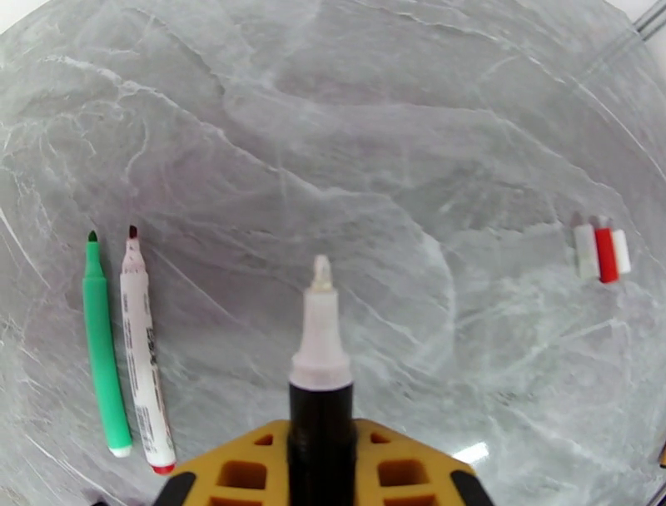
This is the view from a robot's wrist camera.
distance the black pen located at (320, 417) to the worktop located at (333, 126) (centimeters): 16
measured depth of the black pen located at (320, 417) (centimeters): 7
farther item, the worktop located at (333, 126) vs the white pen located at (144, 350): worktop
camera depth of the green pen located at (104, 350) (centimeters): 15
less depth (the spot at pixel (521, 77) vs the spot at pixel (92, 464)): spot at pixel (92, 464)
